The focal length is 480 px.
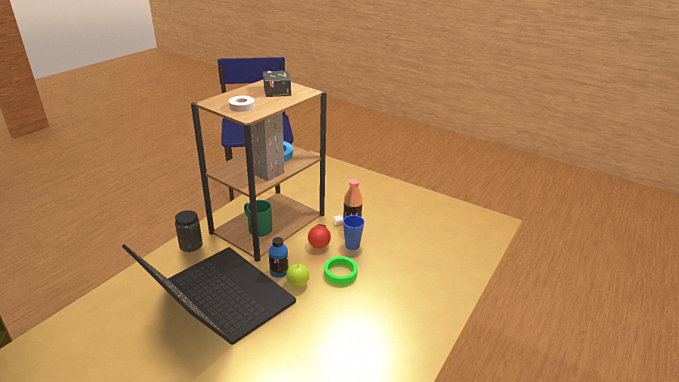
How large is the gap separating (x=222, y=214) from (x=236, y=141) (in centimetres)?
134.9

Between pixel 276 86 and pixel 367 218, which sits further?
pixel 367 218

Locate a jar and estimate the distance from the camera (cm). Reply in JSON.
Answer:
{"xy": [188, 231], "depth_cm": 141.1}

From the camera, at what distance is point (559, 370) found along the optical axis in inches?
83.29

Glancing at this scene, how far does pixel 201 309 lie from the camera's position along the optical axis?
1245 mm

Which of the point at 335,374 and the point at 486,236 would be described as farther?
the point at 486,236

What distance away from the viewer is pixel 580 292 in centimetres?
254.2

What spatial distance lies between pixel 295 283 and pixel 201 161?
44.7 cm

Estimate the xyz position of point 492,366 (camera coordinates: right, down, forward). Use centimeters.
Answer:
(67.9, 77.7, 212.2)

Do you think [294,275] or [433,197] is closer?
[294,275]

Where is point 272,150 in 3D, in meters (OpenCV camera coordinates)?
(-0.190, -0.115, 1.356)

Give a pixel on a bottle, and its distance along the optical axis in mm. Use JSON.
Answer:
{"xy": [278, 258], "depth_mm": 1337}

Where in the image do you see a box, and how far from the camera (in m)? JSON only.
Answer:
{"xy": [276, 83], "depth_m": 1.350}

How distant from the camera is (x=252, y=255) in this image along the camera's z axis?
144.4 centimetres

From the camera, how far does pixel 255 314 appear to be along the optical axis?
48.69 inches

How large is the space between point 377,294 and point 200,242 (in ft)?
1.836

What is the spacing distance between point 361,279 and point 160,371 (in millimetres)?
574

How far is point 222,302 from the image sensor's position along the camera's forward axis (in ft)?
4.164

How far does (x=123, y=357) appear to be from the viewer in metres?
1.127

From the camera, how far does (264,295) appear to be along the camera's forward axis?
1294mm
